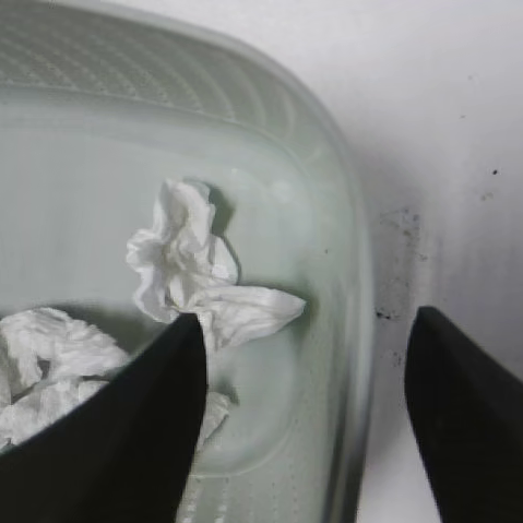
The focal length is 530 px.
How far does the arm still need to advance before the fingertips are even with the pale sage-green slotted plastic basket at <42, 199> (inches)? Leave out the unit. 3.1
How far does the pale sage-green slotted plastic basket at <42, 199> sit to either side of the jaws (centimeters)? 9.0 to the left
